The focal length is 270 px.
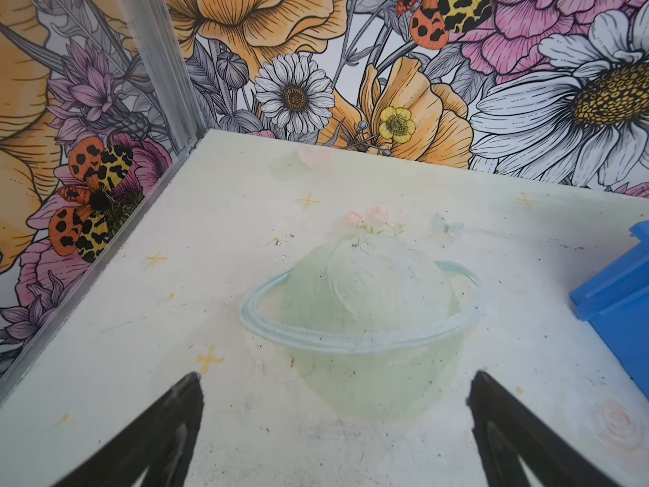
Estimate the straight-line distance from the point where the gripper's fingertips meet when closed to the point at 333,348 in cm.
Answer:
18.6

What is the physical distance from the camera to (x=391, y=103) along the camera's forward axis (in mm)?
407

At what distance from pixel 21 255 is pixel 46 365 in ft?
0.376

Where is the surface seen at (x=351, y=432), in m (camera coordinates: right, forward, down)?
(0.024, 0.236, 0.150)

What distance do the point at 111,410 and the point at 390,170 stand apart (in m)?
0.417

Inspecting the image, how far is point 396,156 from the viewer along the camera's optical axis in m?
0.473

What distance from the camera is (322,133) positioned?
0.471 meters

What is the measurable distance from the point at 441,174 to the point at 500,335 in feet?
0.798

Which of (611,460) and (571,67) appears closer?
(611,460)

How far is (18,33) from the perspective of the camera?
260 mm

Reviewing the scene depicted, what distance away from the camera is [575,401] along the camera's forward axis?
0.813 ft

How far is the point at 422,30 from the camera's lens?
1.089 feet

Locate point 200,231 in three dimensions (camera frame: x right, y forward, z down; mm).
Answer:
(-155, 355, -15)

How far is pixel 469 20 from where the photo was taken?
31.4 centimetres

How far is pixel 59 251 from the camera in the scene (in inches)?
13.18

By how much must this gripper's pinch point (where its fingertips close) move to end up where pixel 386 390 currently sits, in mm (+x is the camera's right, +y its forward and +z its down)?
(54, 158, 78)

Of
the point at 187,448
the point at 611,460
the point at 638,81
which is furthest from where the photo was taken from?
the point at 638,81

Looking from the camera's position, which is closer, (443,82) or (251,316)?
(251,316)

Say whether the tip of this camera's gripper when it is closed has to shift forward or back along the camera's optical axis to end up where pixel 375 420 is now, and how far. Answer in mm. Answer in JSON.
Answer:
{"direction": "forward", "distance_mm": 145}

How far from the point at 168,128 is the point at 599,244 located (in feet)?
2.209

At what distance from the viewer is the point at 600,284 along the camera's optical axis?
0.264 metres

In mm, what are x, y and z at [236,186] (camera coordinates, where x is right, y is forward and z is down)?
(-127, 403, -79)

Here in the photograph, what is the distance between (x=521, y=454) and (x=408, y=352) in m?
0.211

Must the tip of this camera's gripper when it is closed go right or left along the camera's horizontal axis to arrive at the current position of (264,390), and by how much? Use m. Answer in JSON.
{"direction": "left", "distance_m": 0.058}

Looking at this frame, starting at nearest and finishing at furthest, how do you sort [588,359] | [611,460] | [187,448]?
[187,448] < [611,460] < [588,359]

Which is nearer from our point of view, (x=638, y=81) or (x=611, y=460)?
(x=611, y=460)

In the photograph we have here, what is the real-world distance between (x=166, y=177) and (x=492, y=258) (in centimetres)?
50.5
